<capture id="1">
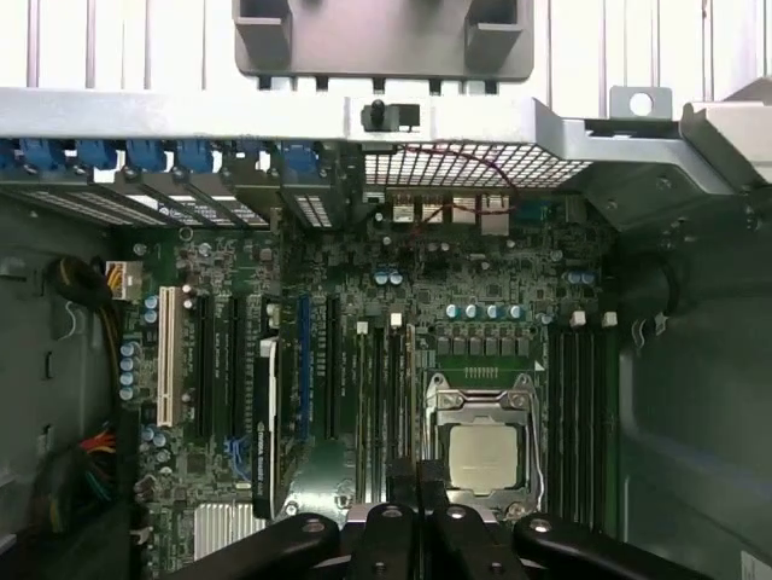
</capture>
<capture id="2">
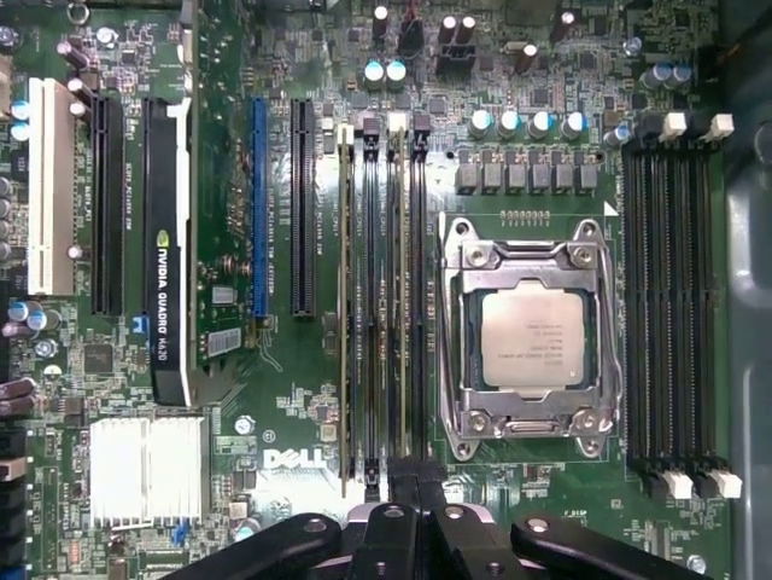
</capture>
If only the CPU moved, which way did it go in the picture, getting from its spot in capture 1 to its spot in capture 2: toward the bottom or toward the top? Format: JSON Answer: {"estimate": "toward the top"}
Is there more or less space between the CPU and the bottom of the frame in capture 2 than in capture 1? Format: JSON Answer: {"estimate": "more"}
